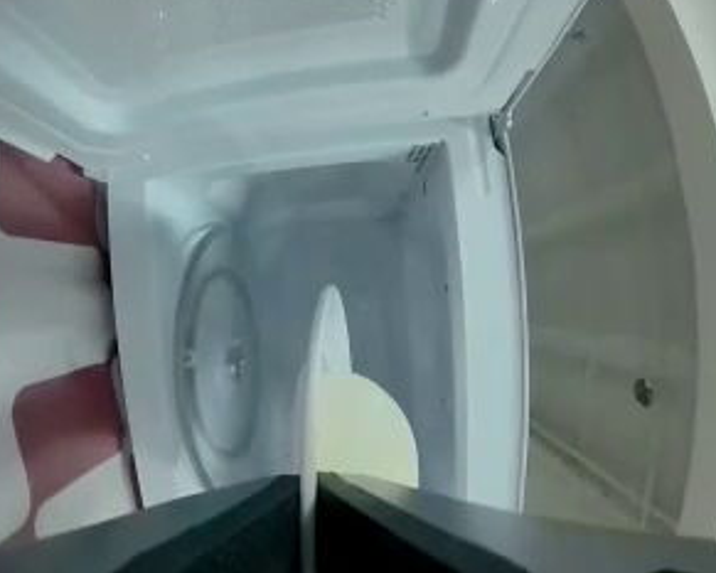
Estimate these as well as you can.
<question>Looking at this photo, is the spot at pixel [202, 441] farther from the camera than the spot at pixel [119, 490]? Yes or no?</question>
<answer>yes</answer>
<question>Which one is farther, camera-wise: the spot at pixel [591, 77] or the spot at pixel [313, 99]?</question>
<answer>spot at pixel [591, 77]</answer>
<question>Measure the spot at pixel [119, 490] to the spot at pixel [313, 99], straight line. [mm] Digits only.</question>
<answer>263</answer>
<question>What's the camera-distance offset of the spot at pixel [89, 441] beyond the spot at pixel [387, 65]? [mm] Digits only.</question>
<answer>41</answer>
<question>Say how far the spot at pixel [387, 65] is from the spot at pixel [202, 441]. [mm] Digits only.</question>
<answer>257</answer>
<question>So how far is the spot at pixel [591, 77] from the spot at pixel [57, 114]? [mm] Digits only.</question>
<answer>3787</answer>
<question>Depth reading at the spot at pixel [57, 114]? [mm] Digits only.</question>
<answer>120</answer>
